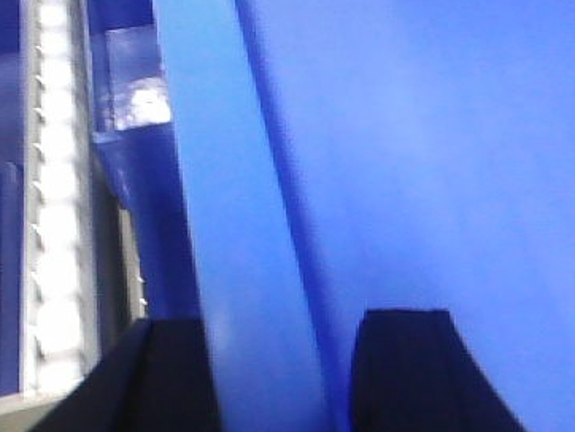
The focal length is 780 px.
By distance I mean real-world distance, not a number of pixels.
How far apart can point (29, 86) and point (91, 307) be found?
0.563 feet

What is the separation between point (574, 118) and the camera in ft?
1.026

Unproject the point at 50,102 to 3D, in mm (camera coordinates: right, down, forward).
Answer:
(-151, -72, 493)

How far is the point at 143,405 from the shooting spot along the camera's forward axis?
0.094 meters

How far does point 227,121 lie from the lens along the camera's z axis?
130mm

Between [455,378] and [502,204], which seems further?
[502,204]

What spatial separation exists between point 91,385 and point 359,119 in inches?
9.16

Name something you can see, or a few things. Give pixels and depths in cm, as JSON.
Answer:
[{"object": "blue bin", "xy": [213, 156], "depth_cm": 12.4}]

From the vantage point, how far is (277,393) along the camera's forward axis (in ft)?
0.388

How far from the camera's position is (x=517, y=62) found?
1.075ft

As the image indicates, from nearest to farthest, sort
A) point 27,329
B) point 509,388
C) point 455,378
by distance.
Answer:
1. point 455,378
2. point 509,388
3. point 27,329

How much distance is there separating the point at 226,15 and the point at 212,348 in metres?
0.066

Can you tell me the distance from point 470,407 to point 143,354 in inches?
1.62

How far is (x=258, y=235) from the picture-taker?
0.371ft

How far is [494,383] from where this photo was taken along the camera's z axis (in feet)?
1.105

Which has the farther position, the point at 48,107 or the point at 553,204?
the point at 48,107

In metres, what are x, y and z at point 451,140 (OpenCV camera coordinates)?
(0.065, -0.030, 0.310)

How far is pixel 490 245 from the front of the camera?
0.288m
